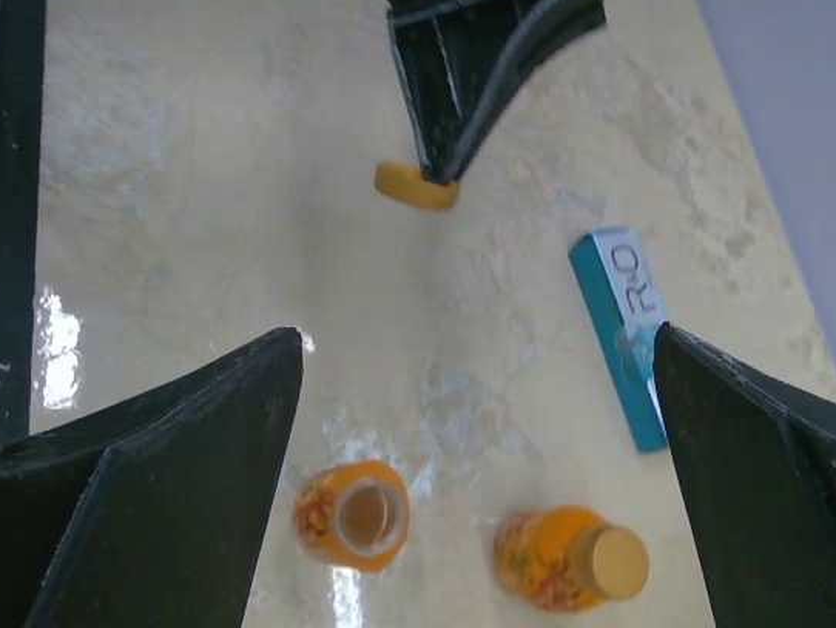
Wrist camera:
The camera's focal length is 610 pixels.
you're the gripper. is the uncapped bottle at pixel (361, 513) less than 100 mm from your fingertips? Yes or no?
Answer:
No
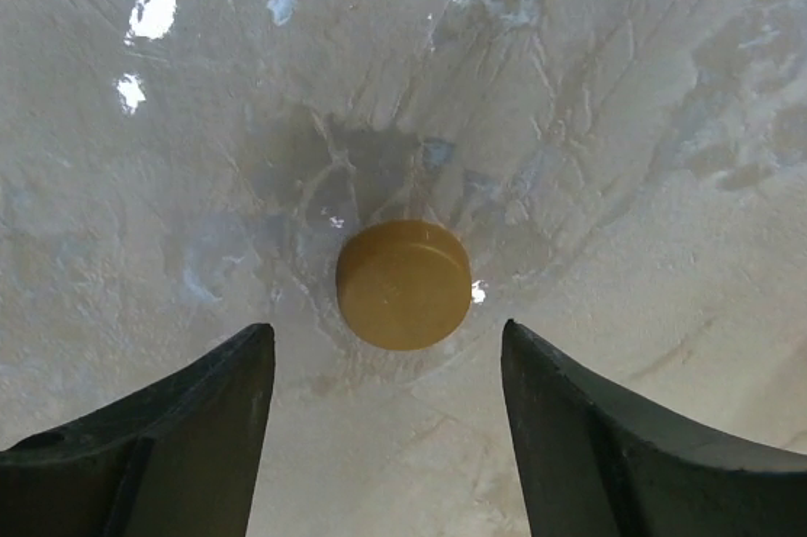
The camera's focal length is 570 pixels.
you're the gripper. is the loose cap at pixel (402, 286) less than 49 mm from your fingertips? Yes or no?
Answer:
Yes
